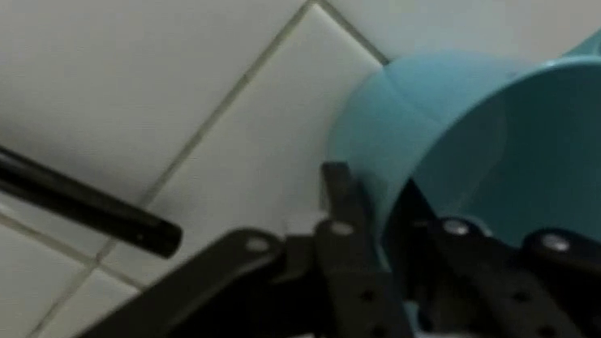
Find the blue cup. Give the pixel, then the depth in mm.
x=429, y=88, 163 mm

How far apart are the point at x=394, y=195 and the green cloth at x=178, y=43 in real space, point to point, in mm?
This photo doesn't show any green cloth.

